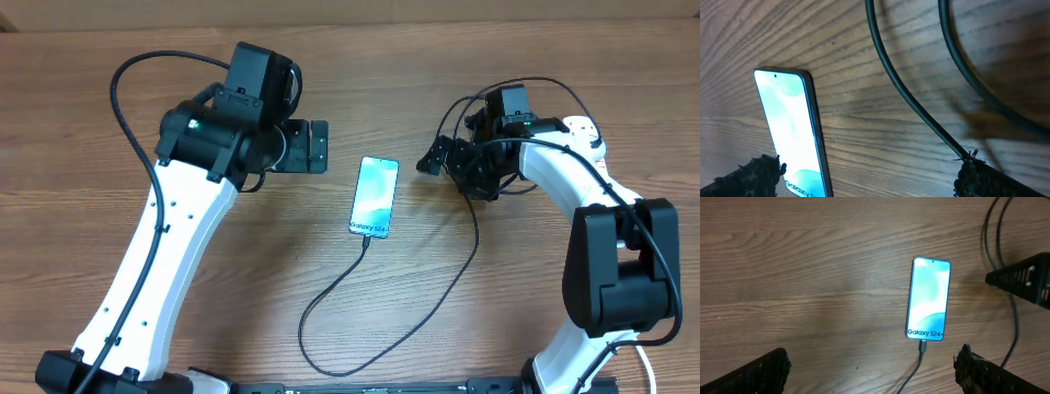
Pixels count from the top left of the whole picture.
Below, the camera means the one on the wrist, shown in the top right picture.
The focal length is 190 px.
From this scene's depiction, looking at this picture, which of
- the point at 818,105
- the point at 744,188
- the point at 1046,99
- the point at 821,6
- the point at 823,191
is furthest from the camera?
the point at 823,191

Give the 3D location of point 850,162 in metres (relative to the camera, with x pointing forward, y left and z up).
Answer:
(0.172, 0.023, -0.059)

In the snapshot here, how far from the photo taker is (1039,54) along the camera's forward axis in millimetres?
85

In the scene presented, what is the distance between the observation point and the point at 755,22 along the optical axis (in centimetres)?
17.0

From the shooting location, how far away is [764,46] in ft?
0.574

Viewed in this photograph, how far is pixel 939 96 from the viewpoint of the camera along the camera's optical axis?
0.113m

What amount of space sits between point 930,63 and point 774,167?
9.8cm

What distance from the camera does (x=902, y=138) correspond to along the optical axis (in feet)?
0.446

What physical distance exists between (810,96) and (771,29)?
0.070m

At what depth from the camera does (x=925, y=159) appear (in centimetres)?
13.3

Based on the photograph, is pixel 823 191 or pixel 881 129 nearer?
pixel 881 129

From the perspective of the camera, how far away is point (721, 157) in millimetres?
346

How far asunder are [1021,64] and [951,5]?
0.043 meters

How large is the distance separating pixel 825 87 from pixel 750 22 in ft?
0.331

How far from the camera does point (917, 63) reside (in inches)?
4.42

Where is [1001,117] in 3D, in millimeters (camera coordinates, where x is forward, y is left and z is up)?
(101, -67, -10)

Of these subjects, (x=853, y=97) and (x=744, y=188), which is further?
(x=853, y=97)
